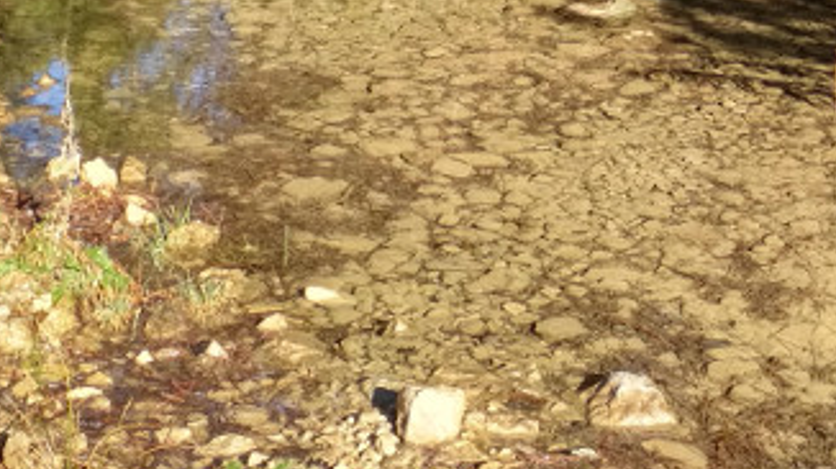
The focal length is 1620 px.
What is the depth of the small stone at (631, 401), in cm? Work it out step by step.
Endpoints: (587, 417), (677, 417)
True size ≈ 20.5 cm
Size in pixels = 677 − 587 = 90 px
Distance from the camera = focal length × true size / size in pixels = 1620 × 20.5 / 90 = 369.0 cm
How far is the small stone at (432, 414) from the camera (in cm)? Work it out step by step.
Endpoints: (398, 417), (465, 417)
True size ≈ 14.6 cm
Size in pixels = 465 − 398 = 67 px
Distance from the camera = focal length × true size / size in pixels = 1620 × 14.6 / 67 = 353.0 cm
